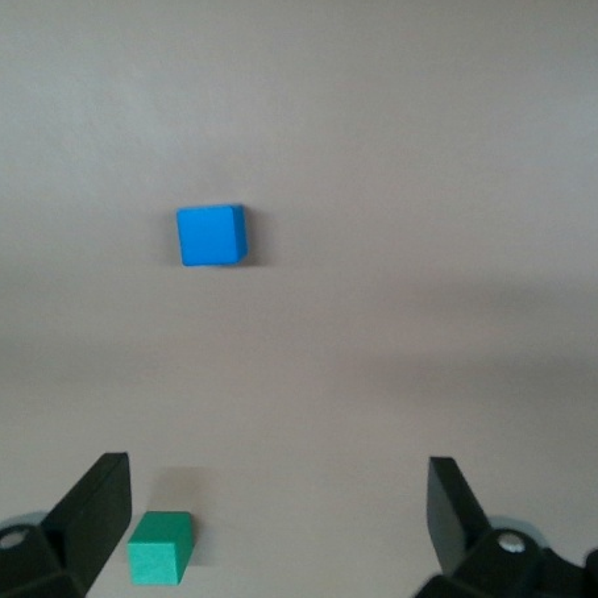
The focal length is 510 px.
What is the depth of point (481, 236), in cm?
48.0
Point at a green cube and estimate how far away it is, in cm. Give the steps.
Location: (161, 544)
Opposite edges: (128, 548), (191, 548)
Apparent size = 191 - 128 = 63 px
Physical size ~ 6.5 cm
Distance = focal length * physical size / apparent size = 510 * 6.5 / 63 = 52.6 cm
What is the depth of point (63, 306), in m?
0.51
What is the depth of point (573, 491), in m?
0.53
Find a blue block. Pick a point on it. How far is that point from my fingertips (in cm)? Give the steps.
Where the fingertips would meet: at (284, 469), depth ~ 16.4 cm
Blue block: at (214, 235), depth ~ 44.7 cm
Forward = object depth - fingertip depth = 44.7 - 16.4 = 28.3 cm
Right of the fingertips ~ -8.0 cm
Down from the fingertips ~ -10.3 cm
Total distance = sqrt(forward**2 + right**2 + down**2) = sqrt(28.3**2 + (-8.0)**2 + (-10.3)**2) = 31.2 cm
